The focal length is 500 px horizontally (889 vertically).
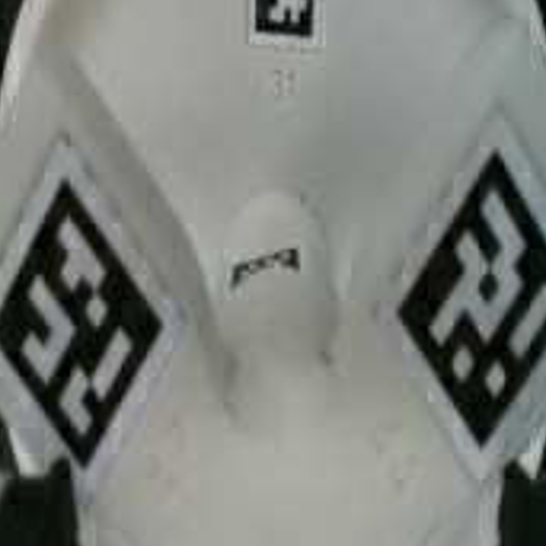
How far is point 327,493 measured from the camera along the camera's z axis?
0.083 m

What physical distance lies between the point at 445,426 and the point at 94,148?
0.061 meters

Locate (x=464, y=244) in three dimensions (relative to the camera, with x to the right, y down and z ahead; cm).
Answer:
(3.0, -0.3, 7.9)

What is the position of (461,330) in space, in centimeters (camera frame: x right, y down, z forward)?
(3.0, 0.5, 8.1)

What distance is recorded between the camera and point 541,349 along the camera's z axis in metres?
0.082

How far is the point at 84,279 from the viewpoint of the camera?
7.8 centimetres

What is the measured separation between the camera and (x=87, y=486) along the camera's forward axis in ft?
0.271

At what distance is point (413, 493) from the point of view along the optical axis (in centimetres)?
8.5

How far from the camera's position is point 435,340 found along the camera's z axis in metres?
0.081

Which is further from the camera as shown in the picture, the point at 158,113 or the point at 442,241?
the point at 158,113

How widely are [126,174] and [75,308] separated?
0.56 inches

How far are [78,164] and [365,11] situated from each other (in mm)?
125

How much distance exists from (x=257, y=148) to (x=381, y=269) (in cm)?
10.7

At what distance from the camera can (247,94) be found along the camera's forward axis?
178mm

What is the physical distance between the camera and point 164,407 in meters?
0.081

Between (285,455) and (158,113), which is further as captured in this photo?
(158,113)

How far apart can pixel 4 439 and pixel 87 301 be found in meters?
0.151

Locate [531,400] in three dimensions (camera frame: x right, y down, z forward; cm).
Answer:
(4.2, 1.2, 8.4)

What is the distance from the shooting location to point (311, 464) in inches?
3.22

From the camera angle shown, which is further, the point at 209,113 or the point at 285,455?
the point at 209,113
